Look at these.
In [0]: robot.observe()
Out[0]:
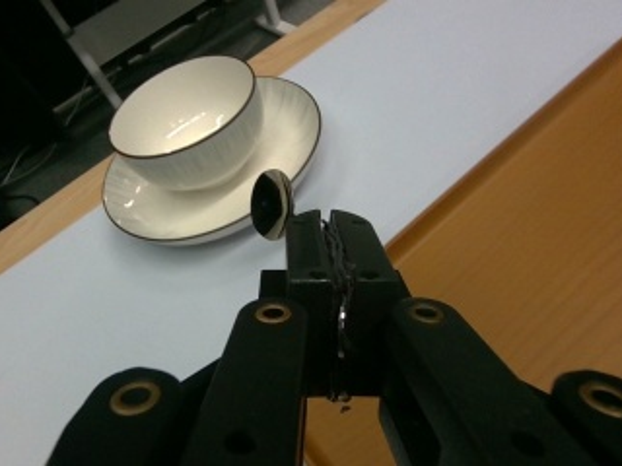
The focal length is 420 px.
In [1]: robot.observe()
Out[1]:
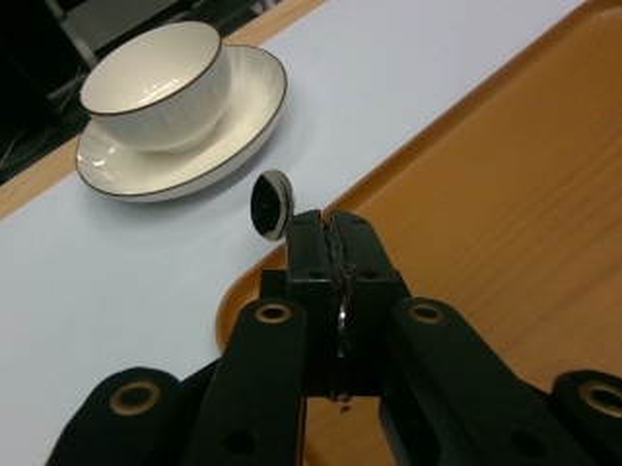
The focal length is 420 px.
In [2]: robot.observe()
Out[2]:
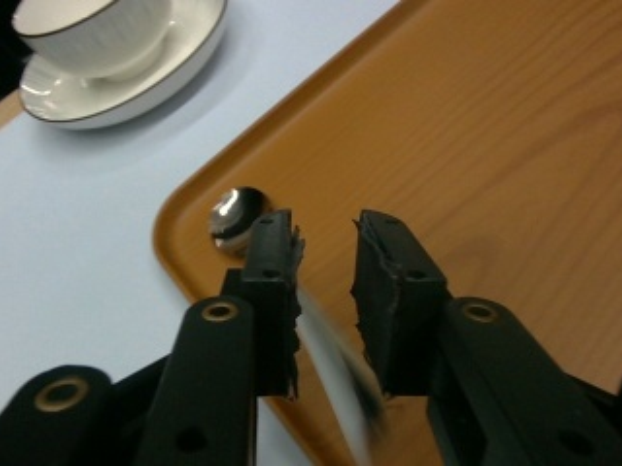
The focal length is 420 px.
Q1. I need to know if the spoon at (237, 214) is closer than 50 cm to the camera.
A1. yes

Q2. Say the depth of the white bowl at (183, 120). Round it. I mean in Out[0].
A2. roughly 34 cm

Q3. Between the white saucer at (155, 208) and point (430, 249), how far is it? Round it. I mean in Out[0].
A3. roughly 21 cm

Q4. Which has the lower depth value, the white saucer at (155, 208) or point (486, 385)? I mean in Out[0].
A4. point (486, 385)

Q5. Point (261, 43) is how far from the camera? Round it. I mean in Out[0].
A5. roughly 180 cm

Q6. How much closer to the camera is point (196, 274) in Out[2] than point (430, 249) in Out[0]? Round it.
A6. 4 cm

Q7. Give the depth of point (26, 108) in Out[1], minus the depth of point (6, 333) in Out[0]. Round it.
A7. 123 cm

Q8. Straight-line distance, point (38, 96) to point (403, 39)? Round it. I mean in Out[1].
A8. roughly 156 cm

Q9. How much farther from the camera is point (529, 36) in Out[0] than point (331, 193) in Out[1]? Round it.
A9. 8 cm

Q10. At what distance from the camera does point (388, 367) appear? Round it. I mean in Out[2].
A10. roughly 8 cm

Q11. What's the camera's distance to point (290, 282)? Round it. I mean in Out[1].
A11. roughly 8 cm

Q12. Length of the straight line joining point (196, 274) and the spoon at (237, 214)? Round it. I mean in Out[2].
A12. roughly 4 cm

